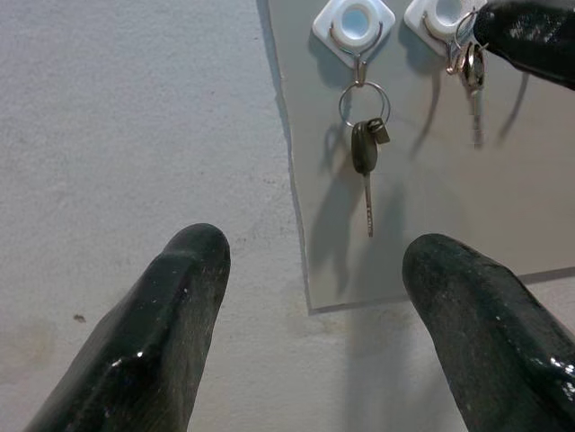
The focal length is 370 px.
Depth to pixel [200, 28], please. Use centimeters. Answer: 24.0
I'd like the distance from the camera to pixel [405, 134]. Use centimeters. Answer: 26.3
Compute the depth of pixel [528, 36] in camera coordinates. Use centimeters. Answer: 12.3
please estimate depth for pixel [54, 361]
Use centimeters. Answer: 31.0
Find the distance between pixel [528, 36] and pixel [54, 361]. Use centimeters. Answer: 38.3
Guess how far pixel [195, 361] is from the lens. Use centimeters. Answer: 7.6
